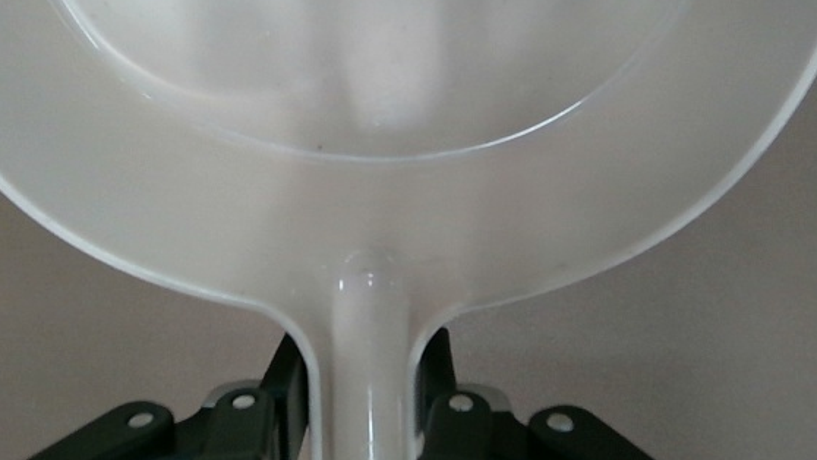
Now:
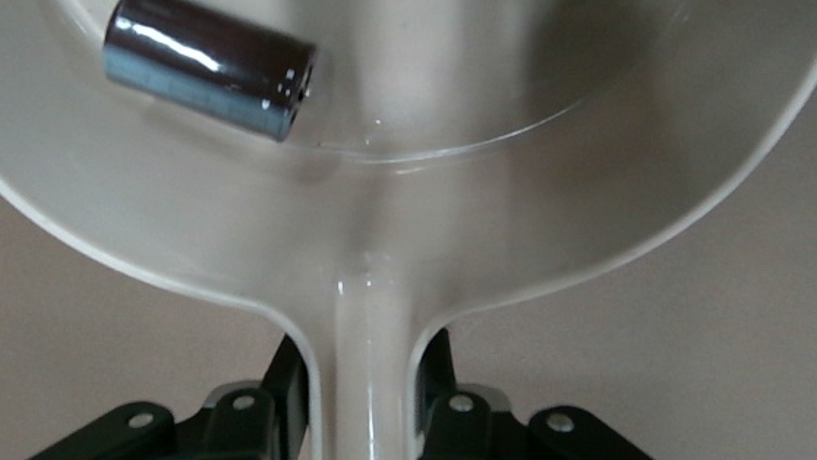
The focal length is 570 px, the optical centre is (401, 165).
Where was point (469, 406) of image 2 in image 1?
on the gripper
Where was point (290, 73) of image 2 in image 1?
moved
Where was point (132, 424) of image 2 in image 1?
on the gripper
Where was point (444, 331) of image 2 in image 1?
on the gripper
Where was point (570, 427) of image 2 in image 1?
on the gripper
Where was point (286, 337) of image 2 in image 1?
on the gripper
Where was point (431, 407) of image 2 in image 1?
on the gripper
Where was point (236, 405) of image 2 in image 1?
on the gripper
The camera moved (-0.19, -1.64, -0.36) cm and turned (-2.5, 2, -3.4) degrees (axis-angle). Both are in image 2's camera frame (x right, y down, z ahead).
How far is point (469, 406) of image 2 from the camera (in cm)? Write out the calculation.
In image 1: it moves with the camera, so can't triangulate
Depth ~ 11.6 cm
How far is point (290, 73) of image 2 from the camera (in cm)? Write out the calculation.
In image 1: it moved, so can't triangulate
Depth ~ 16.7 cm
